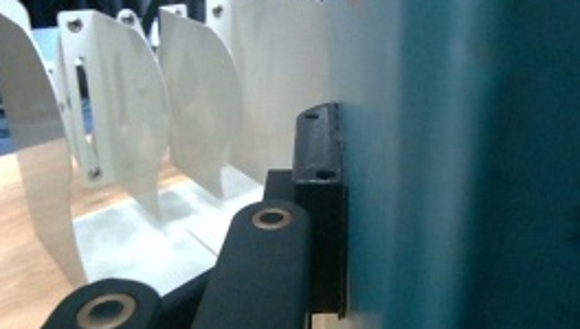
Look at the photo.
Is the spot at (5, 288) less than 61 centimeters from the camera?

Yes.

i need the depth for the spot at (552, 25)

3.4 centimeters.

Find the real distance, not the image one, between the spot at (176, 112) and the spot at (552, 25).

36.9 centimeters.

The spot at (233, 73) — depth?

31.4 centimeters.

